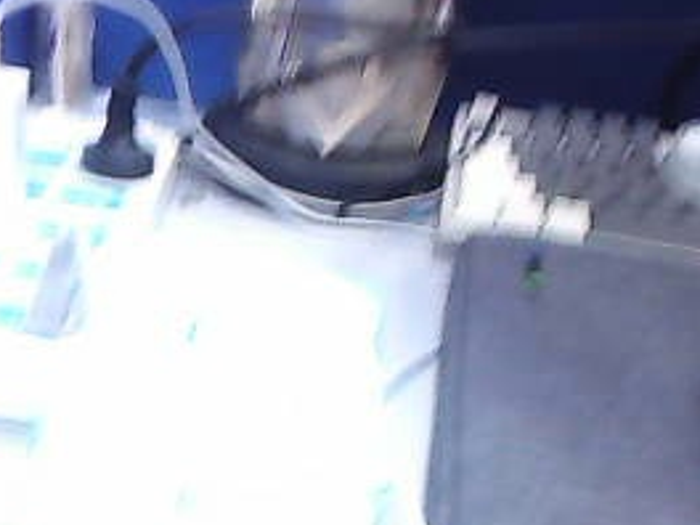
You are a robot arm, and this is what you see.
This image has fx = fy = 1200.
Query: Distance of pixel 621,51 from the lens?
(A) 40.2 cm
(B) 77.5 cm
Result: (B)
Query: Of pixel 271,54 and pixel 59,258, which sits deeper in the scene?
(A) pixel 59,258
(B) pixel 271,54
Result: (B)
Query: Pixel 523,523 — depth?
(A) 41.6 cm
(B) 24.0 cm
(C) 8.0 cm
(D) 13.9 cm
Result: (A)
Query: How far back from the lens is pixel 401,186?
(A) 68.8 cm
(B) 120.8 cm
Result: (A)
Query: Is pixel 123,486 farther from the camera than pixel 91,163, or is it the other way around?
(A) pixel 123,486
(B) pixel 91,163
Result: (B)
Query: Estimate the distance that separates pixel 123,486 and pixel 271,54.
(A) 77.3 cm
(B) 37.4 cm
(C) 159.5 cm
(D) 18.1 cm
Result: (B)
